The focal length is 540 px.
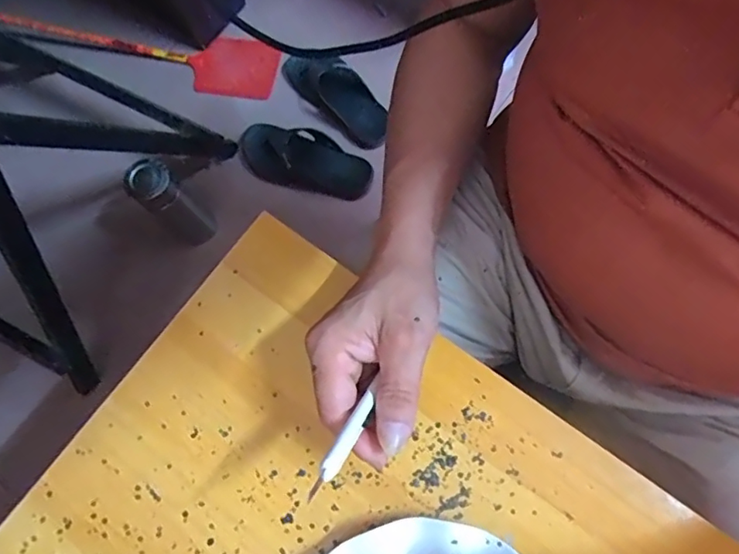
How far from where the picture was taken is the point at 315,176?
3.118ft

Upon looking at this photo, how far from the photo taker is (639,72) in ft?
0.858

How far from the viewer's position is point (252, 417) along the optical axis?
1.244 feet

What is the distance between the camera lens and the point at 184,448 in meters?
0.378

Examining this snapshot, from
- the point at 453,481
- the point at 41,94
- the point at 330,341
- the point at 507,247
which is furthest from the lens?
the point at 41,94

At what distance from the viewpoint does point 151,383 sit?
1.283ft

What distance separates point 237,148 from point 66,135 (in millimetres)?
368

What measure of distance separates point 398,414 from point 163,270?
0.763 m

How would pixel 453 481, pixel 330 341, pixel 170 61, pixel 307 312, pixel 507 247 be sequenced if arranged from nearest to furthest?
pixel 330 341 < pixel 453 481 < pixel 307 312 < pixel 507 247 < pixel 170 61

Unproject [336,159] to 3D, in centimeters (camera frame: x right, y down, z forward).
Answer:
(-5.8, -20.9, 96.2)

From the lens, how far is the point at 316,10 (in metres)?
1.101

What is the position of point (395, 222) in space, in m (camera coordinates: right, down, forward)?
(0.017, -0.036, 0.358)

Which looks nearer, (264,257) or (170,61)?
(264,257)

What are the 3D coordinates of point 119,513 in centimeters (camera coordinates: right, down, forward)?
(-16.6, 15.8, 37.0)

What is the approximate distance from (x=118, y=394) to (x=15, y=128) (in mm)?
368

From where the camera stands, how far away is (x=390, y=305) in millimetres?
313

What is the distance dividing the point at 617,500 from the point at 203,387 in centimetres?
29.2

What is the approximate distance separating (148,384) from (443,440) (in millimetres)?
211

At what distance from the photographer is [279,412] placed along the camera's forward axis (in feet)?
1.243

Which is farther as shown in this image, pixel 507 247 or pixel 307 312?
pixel 507 247

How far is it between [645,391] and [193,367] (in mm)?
346

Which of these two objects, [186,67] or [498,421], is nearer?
[498,421]

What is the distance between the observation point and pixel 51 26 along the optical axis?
1.063 meters
